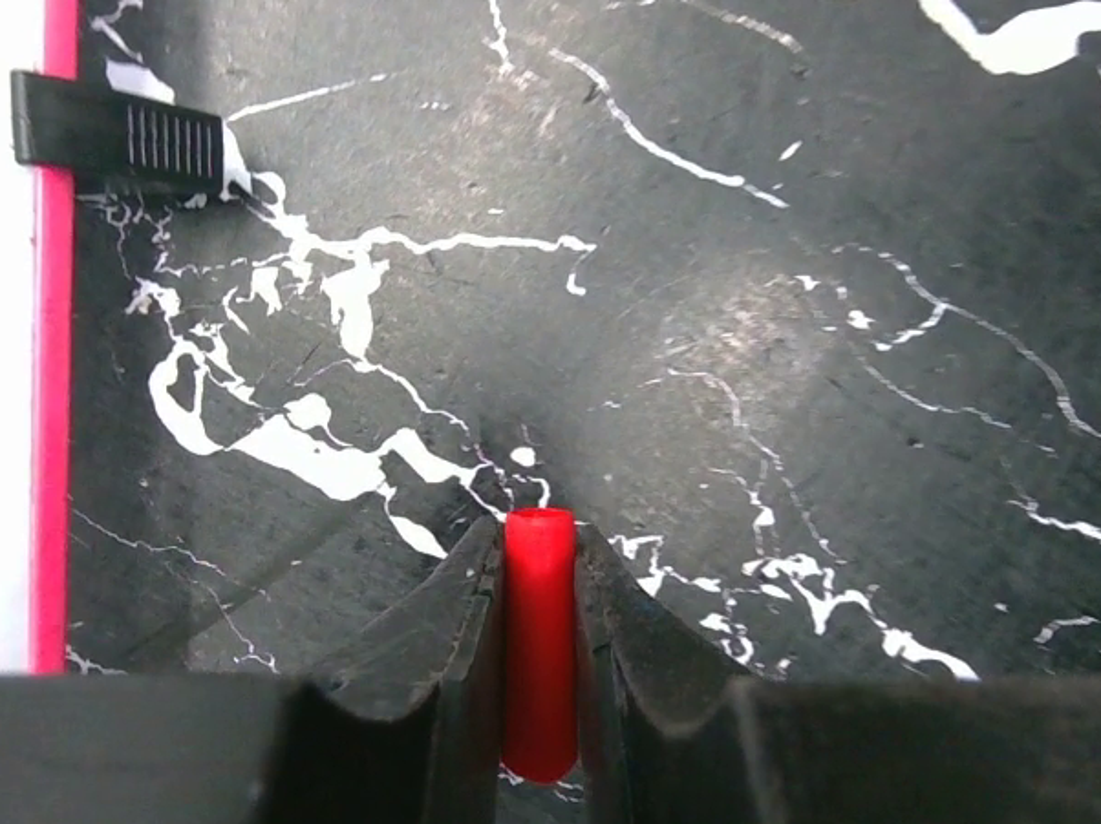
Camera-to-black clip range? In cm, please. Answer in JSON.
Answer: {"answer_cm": 12}
